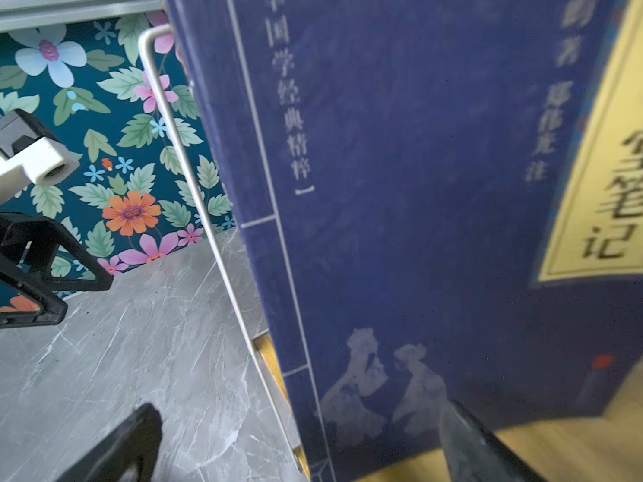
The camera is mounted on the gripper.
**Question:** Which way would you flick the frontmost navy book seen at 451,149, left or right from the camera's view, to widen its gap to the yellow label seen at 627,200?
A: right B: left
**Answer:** B

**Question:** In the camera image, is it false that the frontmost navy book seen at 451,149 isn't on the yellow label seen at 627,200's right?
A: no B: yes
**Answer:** A

